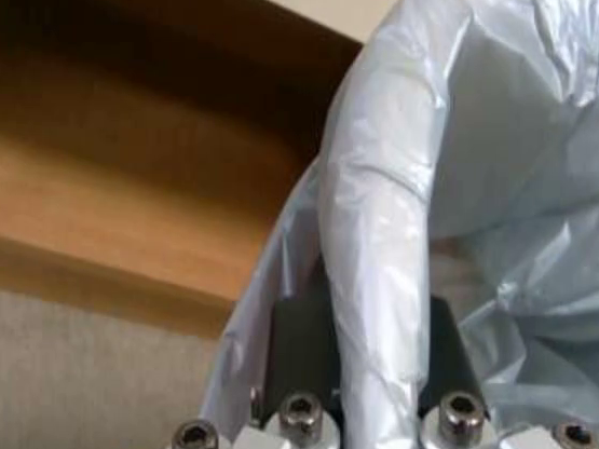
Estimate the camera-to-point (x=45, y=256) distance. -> 41.5 cm.
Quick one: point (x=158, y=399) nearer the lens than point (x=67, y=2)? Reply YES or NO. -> YES.
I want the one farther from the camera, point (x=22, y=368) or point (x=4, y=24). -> Point (x=4, y=24).
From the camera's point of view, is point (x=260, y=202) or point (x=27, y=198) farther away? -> Point (x=260, y=202).
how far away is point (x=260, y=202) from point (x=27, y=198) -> 21.1 cm.
